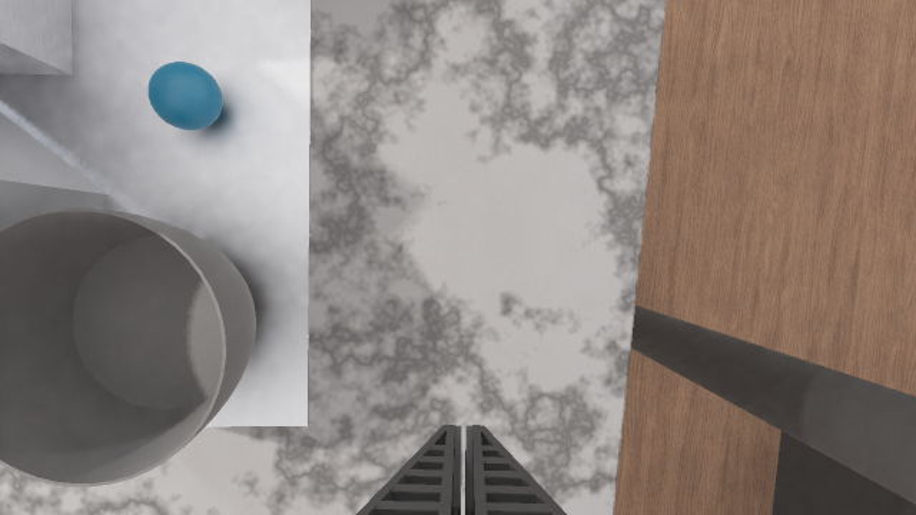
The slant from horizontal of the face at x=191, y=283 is 0°.
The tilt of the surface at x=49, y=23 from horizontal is 90°.
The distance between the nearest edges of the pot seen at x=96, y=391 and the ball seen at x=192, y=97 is 5.5 cm.
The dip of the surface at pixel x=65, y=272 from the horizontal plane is 75°.
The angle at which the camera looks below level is 86°.
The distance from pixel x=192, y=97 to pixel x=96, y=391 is 18.3 cm.
